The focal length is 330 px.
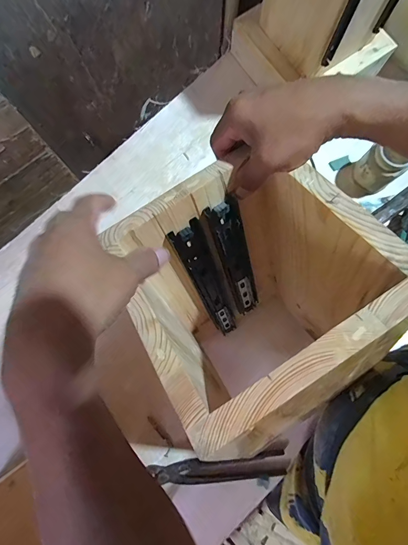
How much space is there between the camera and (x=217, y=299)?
1.499 ft

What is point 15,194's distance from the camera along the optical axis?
863 mm

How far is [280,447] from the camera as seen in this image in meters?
0.526

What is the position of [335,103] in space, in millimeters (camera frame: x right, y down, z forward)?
(96, -123, 238)

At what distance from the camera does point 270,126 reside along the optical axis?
252 mm

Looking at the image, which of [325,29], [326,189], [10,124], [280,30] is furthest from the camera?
[10,124]

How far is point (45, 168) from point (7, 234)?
26.0cm

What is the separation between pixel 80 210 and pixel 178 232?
105mm

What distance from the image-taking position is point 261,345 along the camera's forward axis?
0.558 metres

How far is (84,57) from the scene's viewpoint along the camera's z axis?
0.723m

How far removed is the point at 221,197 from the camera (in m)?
0.317

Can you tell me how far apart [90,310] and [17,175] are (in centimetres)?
78.3

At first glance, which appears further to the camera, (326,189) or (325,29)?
(325,29)

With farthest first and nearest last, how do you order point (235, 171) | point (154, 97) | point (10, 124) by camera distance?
1. point (154, 97)
2. point (10, 124)
3. point (235, 171)

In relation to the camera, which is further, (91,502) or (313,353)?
(313,353)

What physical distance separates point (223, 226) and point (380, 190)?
1.226ft

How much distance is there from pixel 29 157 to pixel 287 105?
0.734 m

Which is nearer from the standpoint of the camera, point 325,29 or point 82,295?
point 82,295

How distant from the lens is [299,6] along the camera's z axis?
18.11 inches

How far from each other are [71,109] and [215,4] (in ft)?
1.588

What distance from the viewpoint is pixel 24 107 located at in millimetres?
709

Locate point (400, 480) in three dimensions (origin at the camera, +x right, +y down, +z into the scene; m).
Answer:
(0.147, 0.155, 0.244)

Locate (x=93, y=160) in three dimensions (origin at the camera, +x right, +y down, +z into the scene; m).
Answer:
(-0.341, -0.344, 1.008)
